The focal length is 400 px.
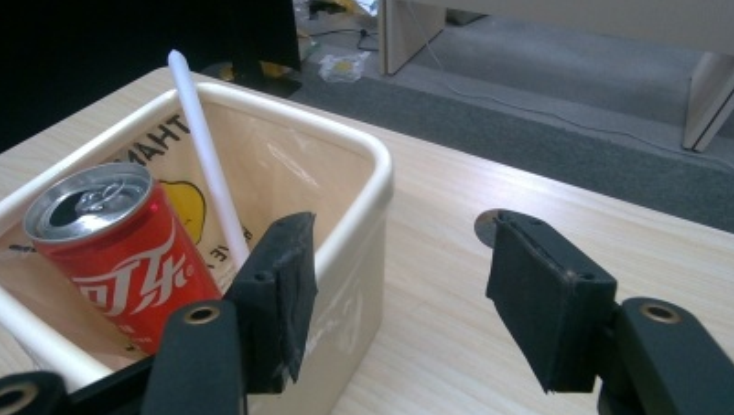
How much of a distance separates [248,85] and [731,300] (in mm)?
1696

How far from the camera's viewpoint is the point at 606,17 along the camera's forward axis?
4.142 ft

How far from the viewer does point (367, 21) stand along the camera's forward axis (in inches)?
86.31

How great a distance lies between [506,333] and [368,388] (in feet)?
0.345

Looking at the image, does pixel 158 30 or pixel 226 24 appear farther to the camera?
pixel 226 24

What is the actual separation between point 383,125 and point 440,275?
1.274m

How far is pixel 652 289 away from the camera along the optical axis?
301 millimetres

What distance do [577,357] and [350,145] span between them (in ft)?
0.527

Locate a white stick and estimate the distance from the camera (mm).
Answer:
[207,165], 214 mm

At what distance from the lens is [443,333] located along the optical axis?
0.287m

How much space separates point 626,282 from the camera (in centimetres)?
30.7

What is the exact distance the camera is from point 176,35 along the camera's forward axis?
139.3cm

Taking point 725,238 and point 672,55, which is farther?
point 672,55

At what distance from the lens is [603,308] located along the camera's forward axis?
0.225 ft

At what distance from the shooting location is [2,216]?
0.185m

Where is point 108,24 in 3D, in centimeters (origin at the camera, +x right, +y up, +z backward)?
(-74.6, 52.9, -114.8)

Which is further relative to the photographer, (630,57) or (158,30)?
(630,57)

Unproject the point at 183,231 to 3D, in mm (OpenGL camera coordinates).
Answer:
(-94, -12, -205)

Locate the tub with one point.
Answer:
(365, 220)

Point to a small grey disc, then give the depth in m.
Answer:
(485, 227), 0.353 m

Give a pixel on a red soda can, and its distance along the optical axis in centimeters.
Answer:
[118, 240], 16.9 centimeters
